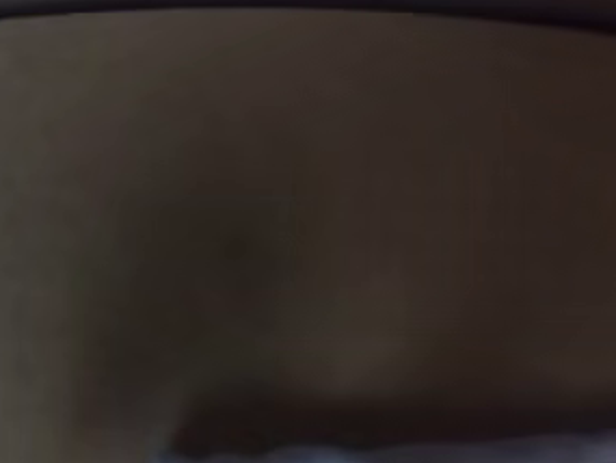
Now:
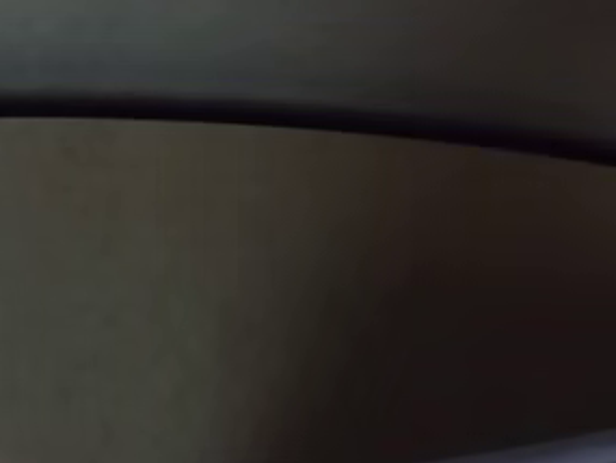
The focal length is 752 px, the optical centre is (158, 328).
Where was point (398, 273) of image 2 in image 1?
[465, 180]
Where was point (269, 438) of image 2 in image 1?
[305, 408]
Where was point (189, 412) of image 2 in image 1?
[193, 378]
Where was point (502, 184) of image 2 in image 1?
[582, 69]
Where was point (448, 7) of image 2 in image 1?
out of view
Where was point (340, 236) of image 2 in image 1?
[384, 136]
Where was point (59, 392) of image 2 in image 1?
[18, 362]
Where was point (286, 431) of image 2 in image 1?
[329, 398]
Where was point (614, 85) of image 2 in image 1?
out of view
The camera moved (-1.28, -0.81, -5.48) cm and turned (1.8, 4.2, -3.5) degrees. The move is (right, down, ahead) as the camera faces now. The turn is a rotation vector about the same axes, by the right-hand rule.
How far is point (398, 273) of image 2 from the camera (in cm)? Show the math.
Match in image 1: (465, 180)
Lens distortion: too large to triangulate
Estimated depth ≈ 21.8 cm
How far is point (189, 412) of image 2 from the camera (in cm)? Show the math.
Match in image 1: (193, 378)
Lens distortion: small
With the camera's turn undone = (193, 378) rotated by (-1.8, -4.2, 3.5) degrees = (134, 402)
Disparity in x = 134 − 189 = -55 px
Pixels from centre = 134 − 158 = -24 px
Depth = (focal length × move right − pixels from centre × move ahead) ÷ disparity = (752 × (-1.28) − (-24) × (-5.48)) ÷ (-55) = (-962.56 − 131.52) ÷ (-55) = -1094.08 ÷ (-55) = 19.9 cm
